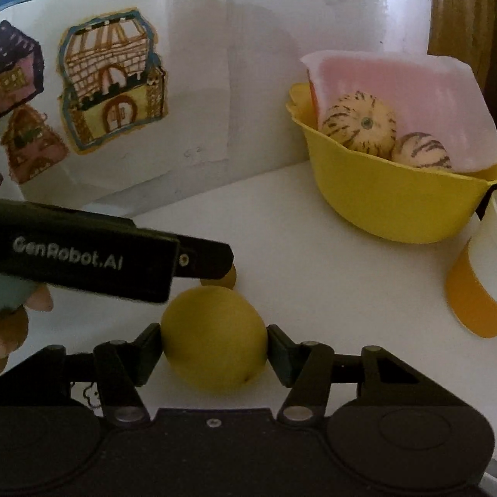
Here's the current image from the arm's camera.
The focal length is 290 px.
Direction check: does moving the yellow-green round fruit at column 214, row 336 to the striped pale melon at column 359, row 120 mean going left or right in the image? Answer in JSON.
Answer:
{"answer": "right"}
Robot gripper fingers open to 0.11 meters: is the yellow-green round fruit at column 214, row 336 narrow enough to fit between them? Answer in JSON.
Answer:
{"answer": true}
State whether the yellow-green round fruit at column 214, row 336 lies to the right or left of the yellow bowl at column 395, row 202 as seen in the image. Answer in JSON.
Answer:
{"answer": "left"}
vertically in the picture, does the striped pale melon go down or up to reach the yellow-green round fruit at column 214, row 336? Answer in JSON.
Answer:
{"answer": "down"}
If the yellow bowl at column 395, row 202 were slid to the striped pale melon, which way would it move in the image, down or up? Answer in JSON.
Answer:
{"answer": "up"}
